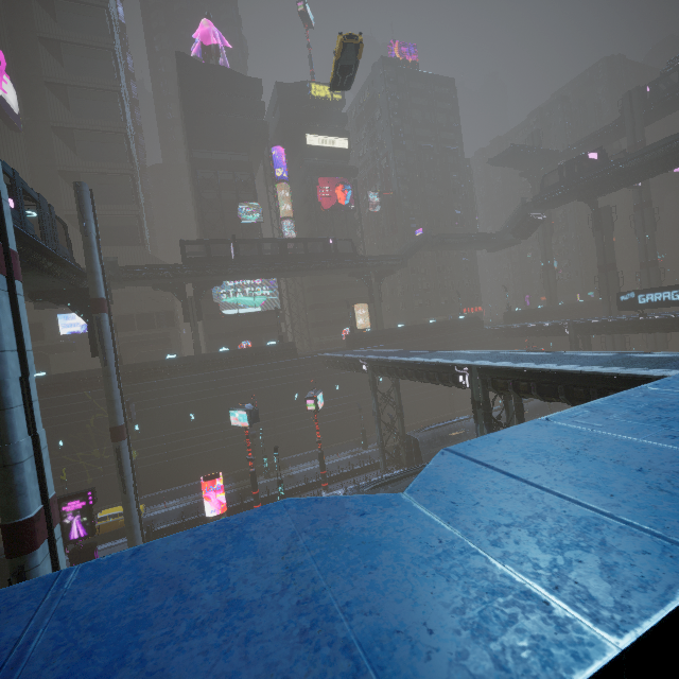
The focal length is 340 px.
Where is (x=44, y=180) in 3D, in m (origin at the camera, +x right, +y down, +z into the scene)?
(-39.87, -21.40, 45.81)

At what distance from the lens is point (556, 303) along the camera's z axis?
66.4 meters

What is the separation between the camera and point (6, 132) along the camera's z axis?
4444 centimetres

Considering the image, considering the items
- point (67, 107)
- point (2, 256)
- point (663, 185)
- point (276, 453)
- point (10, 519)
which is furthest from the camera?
point (663, 185)

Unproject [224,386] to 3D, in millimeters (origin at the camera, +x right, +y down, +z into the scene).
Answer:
(-13457, 5519, 39688)

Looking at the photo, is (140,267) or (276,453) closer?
(276,453)

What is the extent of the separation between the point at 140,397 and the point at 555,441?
41.5 m

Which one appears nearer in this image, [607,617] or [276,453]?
[607,617]

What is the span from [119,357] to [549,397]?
134 feet

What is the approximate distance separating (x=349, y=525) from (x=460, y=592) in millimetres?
507

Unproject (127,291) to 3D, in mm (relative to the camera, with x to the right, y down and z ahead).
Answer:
(-30724, -7007, 49281)

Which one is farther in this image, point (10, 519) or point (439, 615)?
point (10, 519)

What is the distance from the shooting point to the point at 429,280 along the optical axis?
65.1 metres

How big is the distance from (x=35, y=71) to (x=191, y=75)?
19957 mm

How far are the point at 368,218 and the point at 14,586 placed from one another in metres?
75.6

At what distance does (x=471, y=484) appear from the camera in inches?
62.2

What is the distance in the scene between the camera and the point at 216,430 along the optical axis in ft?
129

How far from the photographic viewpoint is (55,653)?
95 cm

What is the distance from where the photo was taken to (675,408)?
2.21 metres

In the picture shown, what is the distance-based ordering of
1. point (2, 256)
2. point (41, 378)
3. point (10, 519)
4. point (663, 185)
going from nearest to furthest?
point (10, 519)
point (2, 256)
point (41, 378)
point (663, 185)

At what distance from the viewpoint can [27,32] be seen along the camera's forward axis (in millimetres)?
45469

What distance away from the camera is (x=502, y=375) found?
58.1 feet

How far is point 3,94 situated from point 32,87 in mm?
6293
